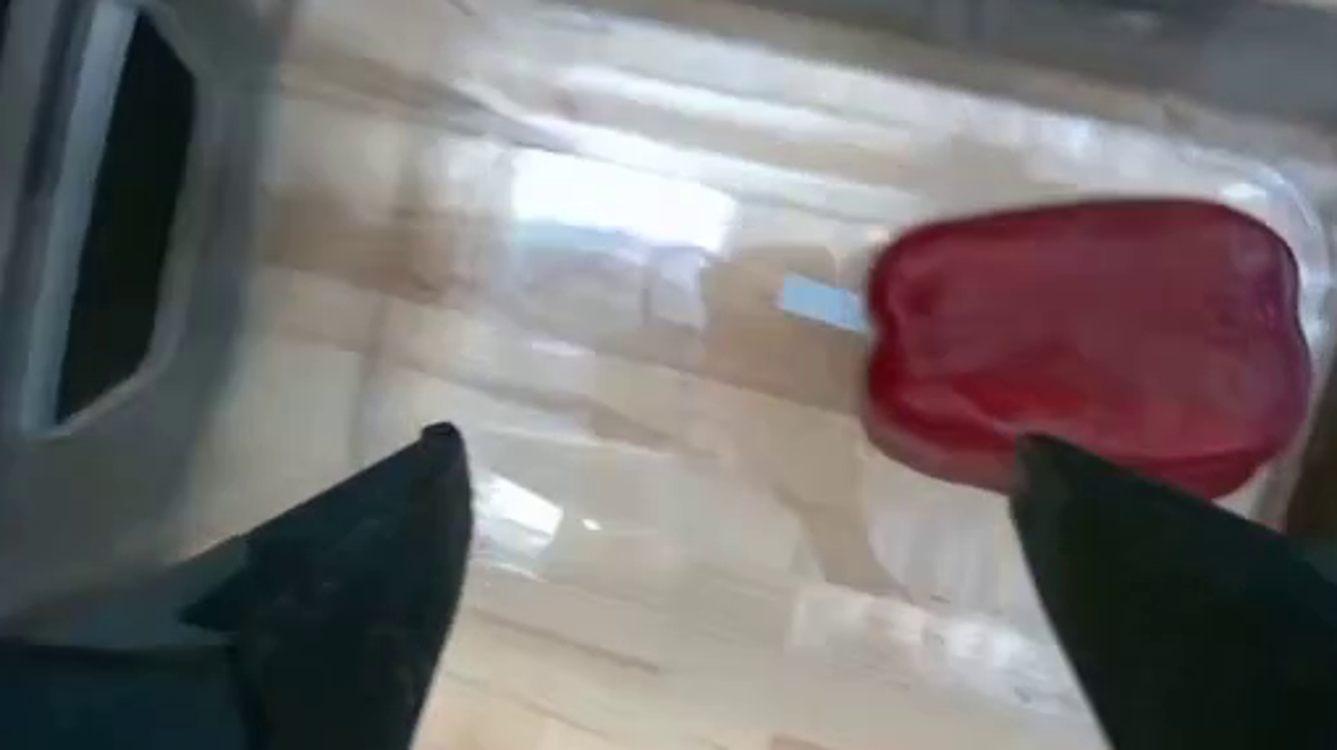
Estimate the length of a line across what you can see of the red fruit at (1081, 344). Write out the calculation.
Actual span: about 8.3 cm
Edges: (879, 337), (1306, 353)
Apparent span = sqrt((1306 - 879)^2 + (353 - 337)^2) = 427 px
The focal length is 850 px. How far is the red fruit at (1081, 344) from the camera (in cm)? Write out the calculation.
Depth = focal length * actual span / apparent span = 850 * 8.3 / 427 = 16.5 cm
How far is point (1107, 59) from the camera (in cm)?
21.3
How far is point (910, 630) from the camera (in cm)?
21.9
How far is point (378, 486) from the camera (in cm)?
8.7
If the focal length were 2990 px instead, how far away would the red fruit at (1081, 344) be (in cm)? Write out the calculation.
Depth = focal length * actual span / apparent span = 2990 * 8.3 / 427 = 58.1 cm
